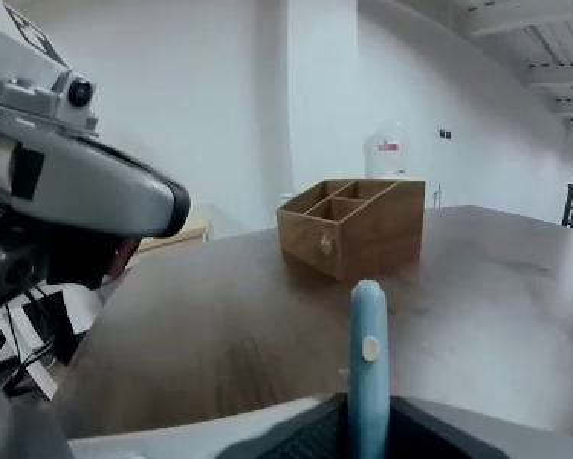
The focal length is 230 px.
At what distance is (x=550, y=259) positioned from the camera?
220 mm

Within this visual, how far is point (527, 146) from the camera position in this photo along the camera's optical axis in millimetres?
2541

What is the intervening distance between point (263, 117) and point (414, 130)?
1432mm

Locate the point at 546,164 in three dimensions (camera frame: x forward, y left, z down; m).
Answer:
(2.783, -4.835, -1.702)

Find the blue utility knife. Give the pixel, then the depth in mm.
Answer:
(369,390), 69 mm

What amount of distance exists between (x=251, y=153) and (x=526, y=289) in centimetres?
178.0

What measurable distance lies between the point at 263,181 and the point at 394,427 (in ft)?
5.95

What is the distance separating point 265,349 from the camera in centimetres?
16.6

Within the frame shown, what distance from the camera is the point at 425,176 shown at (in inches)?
85.54

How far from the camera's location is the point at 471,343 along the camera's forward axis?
11.9cm

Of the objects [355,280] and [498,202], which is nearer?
[355,280]

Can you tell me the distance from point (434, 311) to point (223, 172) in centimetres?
173.0

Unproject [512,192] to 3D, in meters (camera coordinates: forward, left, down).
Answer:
(2.617, -3.470, -0.839)

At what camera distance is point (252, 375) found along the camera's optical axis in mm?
141

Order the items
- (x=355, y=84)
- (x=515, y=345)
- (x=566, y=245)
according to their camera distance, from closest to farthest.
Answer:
1. (x=515, y=345)
2. (x=566, y=245)
3. (x=355, y=84)

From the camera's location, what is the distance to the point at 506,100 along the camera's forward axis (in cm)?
225.6

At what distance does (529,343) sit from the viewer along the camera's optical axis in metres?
0.10

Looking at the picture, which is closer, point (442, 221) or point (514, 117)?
point (442, 221)
